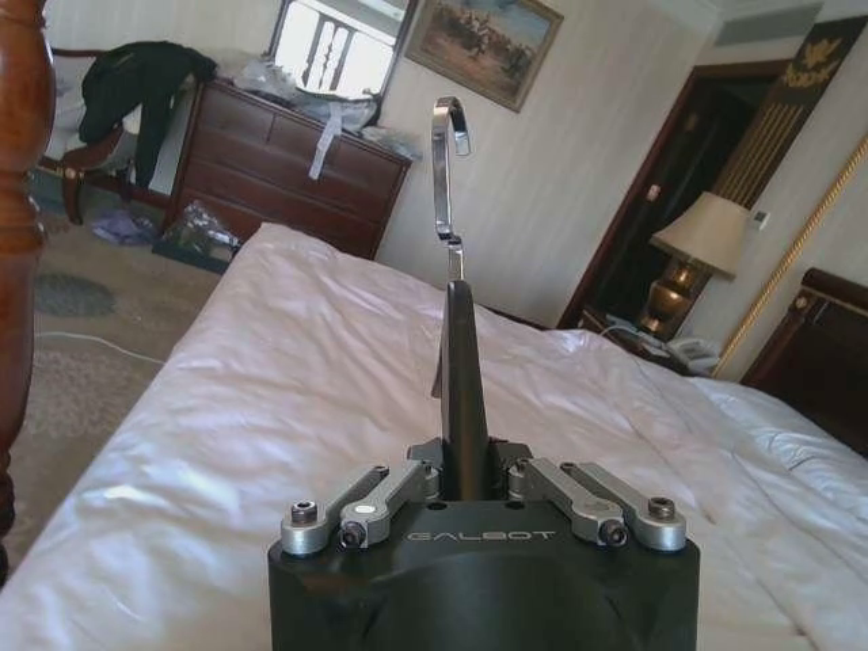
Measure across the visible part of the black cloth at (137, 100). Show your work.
True span ≈ 42.1 cm
Edge pixels: (88, 70), (168, 119)
Span in the image = √((168 - 88)² + (119 - 70)²) = 94 px
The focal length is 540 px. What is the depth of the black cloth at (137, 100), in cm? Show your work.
Depth = focal length · true span / span in the image = 540 · 42.1 / 94 = 241.9 cm
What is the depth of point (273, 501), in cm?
63.5
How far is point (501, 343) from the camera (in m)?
1.577
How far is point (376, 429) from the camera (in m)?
0.853
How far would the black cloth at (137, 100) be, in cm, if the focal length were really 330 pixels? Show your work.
Depth = focal length · true span / span in the image = 330 · 42.1 / 94 = 147.8 cm
